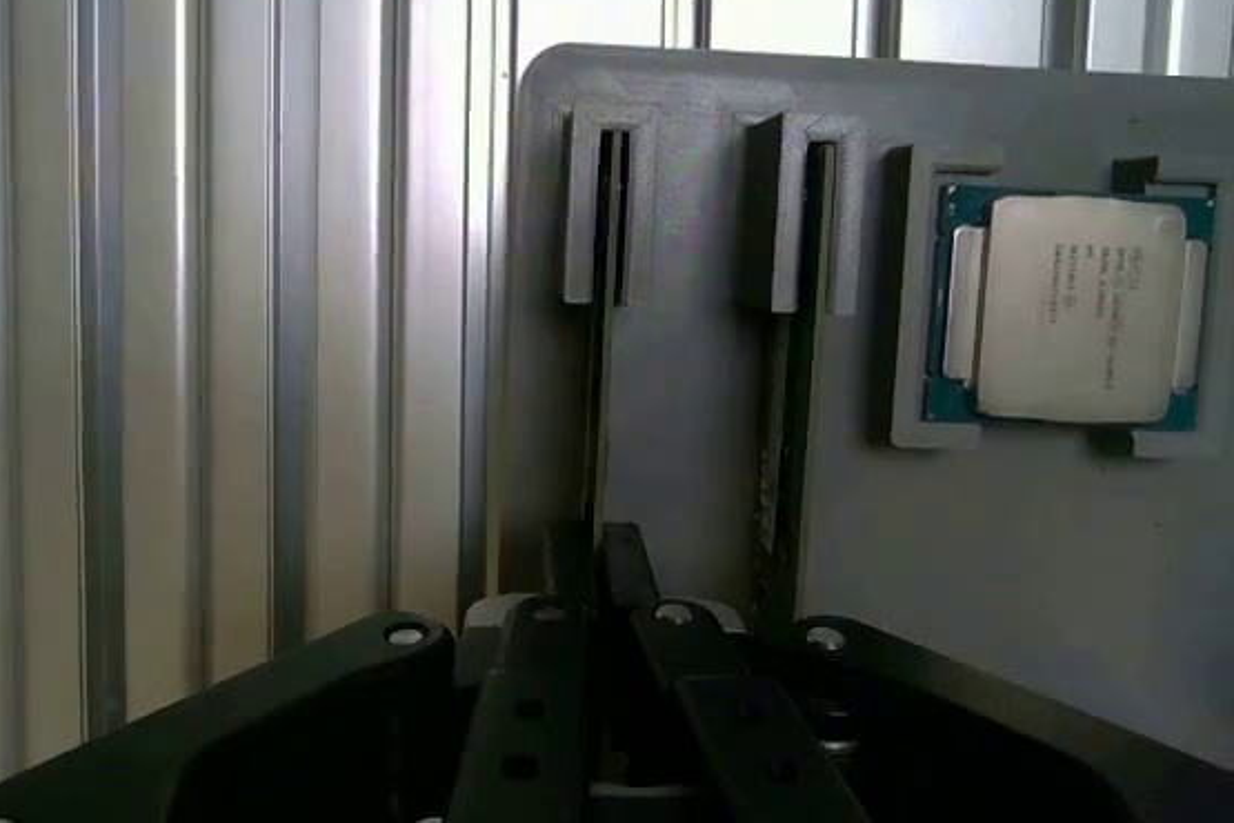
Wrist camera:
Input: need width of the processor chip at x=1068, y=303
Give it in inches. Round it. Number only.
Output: 2
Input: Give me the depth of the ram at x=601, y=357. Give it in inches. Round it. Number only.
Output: 7
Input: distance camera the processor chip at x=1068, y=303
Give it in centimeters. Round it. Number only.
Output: 16
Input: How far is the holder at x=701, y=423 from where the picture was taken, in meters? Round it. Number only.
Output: 0.18
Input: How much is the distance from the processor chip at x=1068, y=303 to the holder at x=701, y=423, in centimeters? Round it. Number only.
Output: 7
